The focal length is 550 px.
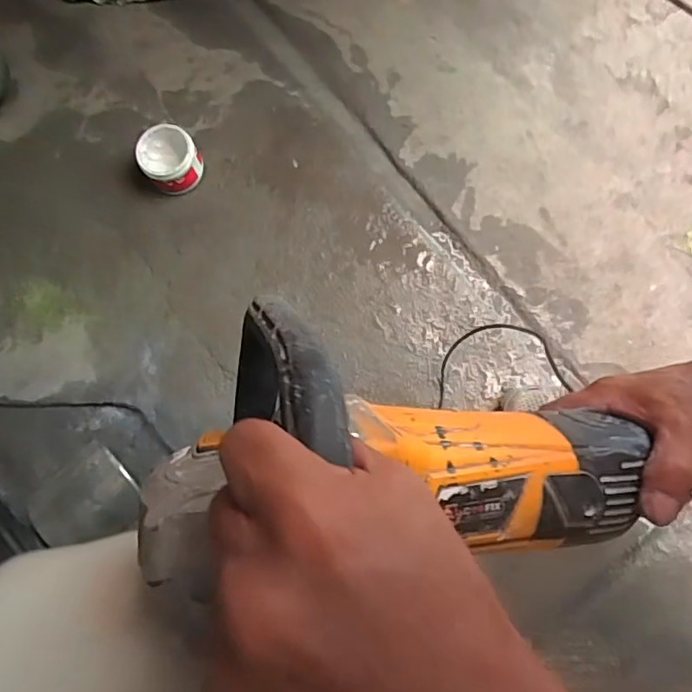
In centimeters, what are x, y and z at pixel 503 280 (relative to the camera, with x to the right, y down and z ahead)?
(31.1, -12.9, 108.5)

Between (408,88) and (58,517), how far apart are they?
1.038 metres

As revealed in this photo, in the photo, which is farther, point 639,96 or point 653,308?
point 639,96

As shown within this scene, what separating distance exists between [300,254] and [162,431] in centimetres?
44.1

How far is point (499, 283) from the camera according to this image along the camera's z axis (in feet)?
3.558

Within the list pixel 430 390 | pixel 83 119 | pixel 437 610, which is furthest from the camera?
pixel 83 119

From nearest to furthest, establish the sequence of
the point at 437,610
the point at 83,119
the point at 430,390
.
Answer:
the point at 437,610, the point at 430,390, the point at 83,119

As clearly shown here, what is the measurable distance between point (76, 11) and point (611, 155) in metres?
1.218

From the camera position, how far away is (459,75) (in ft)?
3.971

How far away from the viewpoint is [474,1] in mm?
1270

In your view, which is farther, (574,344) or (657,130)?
(657,130)

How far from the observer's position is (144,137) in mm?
1085

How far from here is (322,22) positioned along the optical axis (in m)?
1.226

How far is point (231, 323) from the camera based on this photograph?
109.1 cm

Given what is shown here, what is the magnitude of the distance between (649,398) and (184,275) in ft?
3.070

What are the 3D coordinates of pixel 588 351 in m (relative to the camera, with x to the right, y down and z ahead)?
(0.462, 0.011, 1.047)

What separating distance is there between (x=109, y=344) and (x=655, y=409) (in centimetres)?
97.3

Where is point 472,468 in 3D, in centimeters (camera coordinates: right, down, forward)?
(6.4, 6.2, 27.9)

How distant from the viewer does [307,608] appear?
138mm

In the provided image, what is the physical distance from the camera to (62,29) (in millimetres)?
1221

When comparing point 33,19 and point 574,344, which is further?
point 33,19

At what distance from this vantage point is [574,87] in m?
1.226

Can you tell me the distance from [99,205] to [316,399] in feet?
3.573
